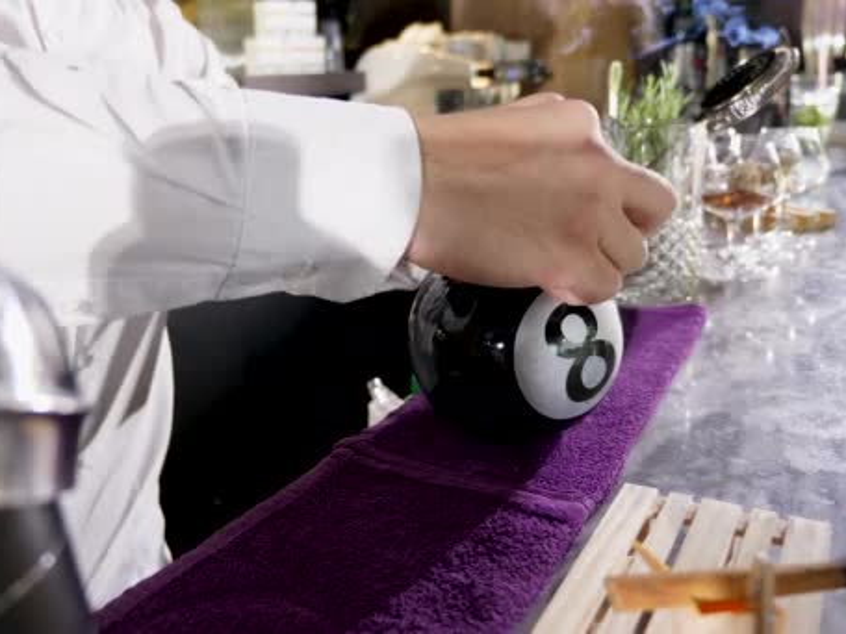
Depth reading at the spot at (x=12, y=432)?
35.3 centimetres
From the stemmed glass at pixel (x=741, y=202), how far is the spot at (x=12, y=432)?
83.6 centimetres
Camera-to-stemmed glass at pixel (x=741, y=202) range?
106.6 centimetres
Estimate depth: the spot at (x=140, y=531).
68.2 centimetres
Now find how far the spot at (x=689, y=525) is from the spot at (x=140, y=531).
28.7 centimetres
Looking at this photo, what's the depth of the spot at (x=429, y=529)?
57.5 centimetres
